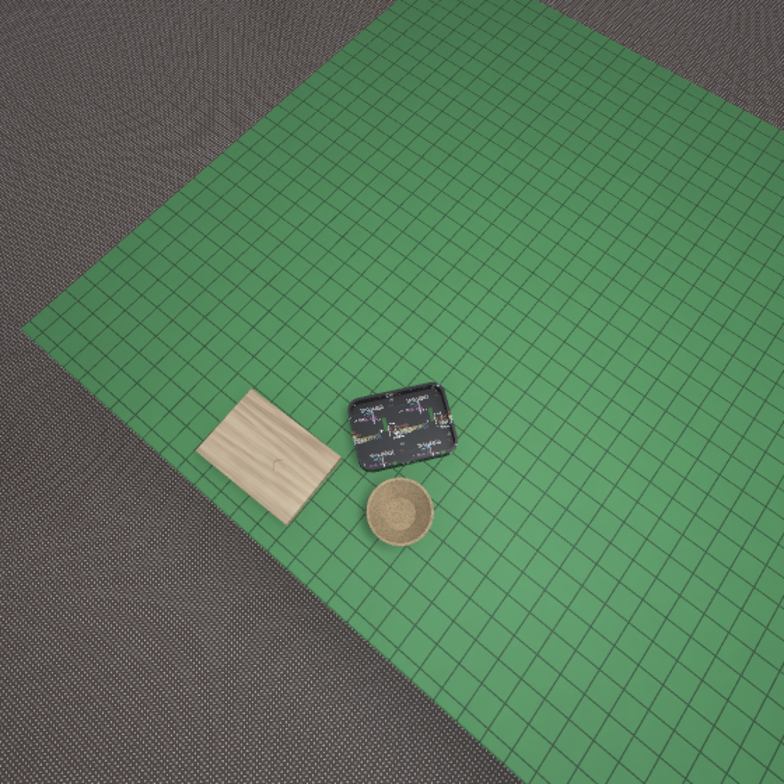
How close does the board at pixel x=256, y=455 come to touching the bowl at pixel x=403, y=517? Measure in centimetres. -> 6.5
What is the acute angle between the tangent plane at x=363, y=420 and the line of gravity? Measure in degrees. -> 90
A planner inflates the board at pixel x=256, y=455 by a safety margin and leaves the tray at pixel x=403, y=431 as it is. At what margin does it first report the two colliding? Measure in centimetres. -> 2.1
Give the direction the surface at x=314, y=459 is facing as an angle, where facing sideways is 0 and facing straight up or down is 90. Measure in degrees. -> 90
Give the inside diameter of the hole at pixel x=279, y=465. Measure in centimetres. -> 1.7
